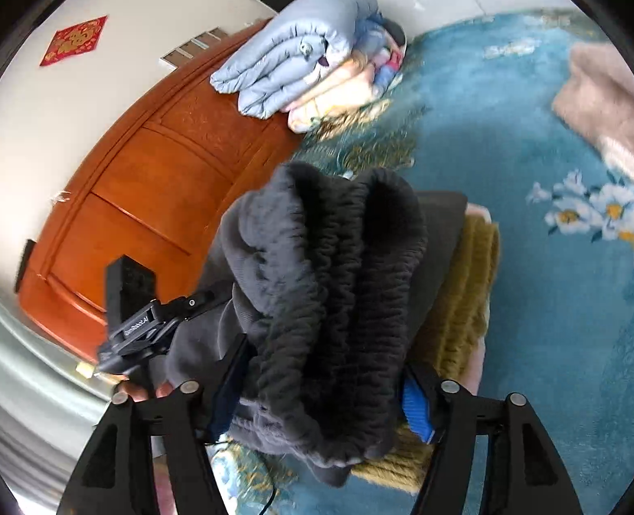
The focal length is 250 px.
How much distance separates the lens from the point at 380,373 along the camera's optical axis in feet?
0.28

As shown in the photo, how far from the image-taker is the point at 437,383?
73 millimetres

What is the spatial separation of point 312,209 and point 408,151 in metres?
0.40

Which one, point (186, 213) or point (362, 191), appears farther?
point (186, 213)

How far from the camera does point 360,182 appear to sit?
0.10 m

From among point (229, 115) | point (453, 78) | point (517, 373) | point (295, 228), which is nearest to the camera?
point (295, 228)

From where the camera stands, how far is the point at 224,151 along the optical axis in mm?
720

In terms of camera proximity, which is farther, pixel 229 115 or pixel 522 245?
pixel 229 115

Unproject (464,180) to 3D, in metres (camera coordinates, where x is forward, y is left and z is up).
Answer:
(0.287, -0.199, 0.107)

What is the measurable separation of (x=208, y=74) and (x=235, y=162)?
0.41 metres

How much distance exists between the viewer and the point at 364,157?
20.14 inches

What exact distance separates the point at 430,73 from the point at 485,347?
0.73 m

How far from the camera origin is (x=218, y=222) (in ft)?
2.31

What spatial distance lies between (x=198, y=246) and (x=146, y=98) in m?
0.57

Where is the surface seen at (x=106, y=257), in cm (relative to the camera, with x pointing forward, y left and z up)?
(49.1, 56.0, 1.2)

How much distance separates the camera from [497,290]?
0.19 m

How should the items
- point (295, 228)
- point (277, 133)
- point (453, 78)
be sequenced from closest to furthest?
1. point (295, 228)
2. point (453, 78)
3. point (277, 133)

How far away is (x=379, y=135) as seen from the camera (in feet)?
1.72

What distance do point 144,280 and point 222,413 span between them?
22.9cm

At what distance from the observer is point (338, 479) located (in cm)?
8.9

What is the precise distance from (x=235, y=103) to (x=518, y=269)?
0.92 m

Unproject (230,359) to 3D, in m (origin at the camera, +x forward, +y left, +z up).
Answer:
(0.087, 0.034, -0.039)

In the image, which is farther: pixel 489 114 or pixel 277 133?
pixel 277 133
